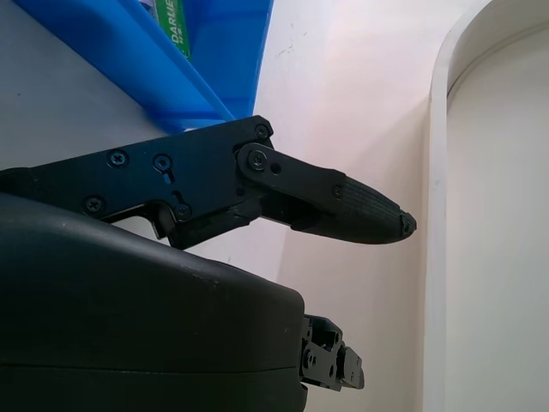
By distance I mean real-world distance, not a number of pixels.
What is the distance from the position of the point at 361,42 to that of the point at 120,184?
99.2 cm

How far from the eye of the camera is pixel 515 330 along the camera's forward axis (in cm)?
58.2

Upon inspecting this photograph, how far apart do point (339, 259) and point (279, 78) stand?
0.388 metres

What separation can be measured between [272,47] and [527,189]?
55.2cm

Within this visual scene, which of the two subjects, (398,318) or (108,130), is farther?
(398,318)

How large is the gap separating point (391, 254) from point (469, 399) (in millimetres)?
279

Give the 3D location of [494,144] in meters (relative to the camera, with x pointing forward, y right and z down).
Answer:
(0.703, 0.447, -0.131)

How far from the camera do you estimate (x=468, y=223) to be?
674 millimetres

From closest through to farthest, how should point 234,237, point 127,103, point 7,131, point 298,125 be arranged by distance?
point 7,131 < point 127,103 < point 234,237 < point 298,125

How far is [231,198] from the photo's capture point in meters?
0.089

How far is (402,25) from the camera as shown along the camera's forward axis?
2.950 ft

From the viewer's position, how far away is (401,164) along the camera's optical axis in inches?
30.59

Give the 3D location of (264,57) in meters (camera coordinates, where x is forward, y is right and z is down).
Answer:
(0.477, -0.024, -0.211)

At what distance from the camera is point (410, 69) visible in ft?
2.789

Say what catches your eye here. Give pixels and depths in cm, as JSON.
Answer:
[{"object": "green box", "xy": [173, 20], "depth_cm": 26.3}]

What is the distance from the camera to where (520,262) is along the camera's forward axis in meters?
0.614

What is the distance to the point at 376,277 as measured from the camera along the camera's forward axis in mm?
683

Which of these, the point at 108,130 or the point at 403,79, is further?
the point at 403,79
